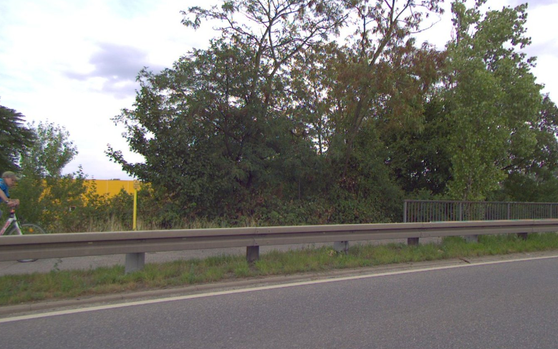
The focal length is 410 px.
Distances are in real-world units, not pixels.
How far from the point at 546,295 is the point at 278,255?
4.12m

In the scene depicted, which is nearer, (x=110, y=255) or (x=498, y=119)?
(x=110, y=255)

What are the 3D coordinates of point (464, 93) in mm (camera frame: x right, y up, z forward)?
(6534, 2734, 14972)

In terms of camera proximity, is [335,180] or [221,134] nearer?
[221,134]

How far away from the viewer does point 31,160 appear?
2069 cm

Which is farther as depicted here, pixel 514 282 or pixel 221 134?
pixel 221 134

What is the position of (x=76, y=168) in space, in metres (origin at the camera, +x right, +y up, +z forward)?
(-5.18, 0.15, 10.17)

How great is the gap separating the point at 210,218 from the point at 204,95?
10.6ft

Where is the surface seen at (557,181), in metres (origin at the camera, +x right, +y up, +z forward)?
(14.16, -0.35, 21.70)

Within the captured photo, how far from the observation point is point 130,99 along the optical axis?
10.3m

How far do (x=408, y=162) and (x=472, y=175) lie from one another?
503cm

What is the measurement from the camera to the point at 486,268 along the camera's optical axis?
7.87 metres

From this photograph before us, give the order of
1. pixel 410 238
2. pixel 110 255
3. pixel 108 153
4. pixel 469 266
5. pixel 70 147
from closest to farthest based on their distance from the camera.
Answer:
pixel 110 255, pixel 469 266, pixel 410 238, pixel 108 153, pixel 70 147

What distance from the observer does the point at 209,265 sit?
6.88 metres

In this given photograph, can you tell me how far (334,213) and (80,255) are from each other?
9.32 meters

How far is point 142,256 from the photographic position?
18.7 ft

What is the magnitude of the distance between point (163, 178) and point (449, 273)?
6817 mm

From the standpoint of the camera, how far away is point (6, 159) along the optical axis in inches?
569

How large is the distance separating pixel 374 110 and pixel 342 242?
518 inches

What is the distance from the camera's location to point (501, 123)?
48.9ft

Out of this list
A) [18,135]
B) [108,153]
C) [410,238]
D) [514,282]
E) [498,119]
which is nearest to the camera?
[514,282]

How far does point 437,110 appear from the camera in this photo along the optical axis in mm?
20821

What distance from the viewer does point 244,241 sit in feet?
21.6
